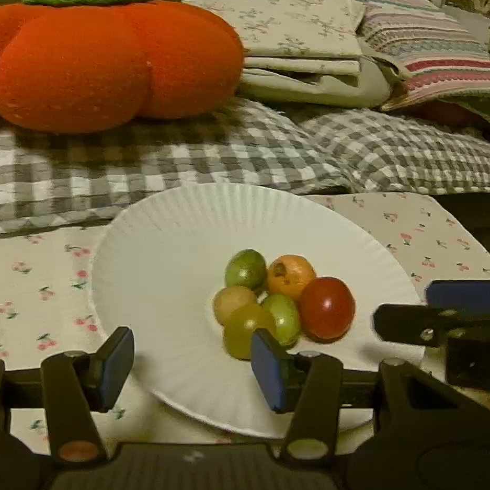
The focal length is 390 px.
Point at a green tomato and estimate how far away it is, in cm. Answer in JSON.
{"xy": [280, 305], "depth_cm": 22.4}
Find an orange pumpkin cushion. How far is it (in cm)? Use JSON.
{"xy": [50, 69], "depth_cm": 25.1}
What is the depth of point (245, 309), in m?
0.211
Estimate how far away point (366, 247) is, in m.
0.271
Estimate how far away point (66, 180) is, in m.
0.295
